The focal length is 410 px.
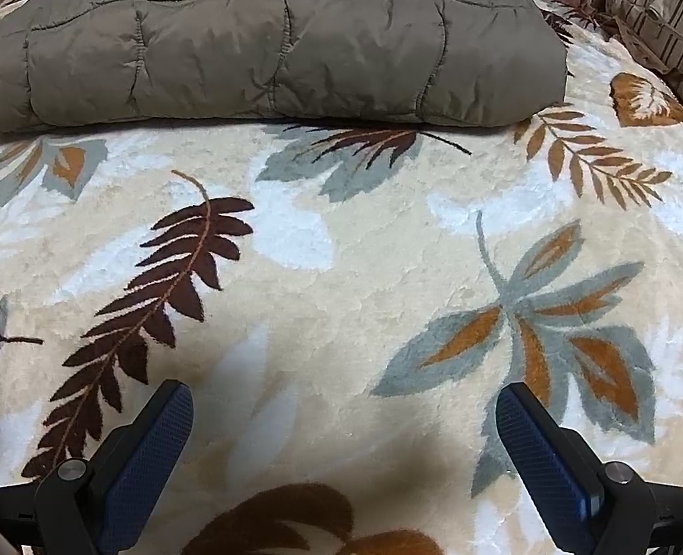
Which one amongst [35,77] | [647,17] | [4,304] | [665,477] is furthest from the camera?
[647,17]

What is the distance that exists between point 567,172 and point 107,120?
34.3cm

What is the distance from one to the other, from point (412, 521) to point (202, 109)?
270 mm

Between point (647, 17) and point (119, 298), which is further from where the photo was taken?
point (647, 17)

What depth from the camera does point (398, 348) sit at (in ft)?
0.62

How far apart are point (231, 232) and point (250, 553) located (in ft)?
0.54

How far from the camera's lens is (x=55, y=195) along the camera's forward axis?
23.5cm

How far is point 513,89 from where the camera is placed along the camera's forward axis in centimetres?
24.0

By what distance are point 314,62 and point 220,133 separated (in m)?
0.09

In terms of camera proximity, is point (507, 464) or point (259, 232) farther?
point (259, 232)

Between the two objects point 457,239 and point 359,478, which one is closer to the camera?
point 359,478

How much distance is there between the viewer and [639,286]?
202 mm

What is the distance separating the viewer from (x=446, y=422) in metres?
0.17

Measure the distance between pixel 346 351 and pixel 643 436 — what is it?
0.16 meters

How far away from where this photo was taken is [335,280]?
0.21 meters

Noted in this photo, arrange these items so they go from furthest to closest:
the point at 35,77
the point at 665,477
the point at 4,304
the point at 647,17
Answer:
the point at 647,17, the point at 35,77, the point at 4,304, the point at 665,477

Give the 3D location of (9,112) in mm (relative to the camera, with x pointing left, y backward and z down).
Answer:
(263, -225, -129)

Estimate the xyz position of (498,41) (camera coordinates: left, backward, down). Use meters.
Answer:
(-0.102, -0.221, -0.153)

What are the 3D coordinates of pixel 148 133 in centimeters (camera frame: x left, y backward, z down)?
(14.6, -27.3, -10.8)

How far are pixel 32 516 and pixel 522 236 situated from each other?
0.25 metres

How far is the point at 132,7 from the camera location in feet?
0.66

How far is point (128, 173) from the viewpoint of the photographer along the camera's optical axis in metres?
0.25

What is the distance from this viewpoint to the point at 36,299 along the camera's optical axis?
0.608ft
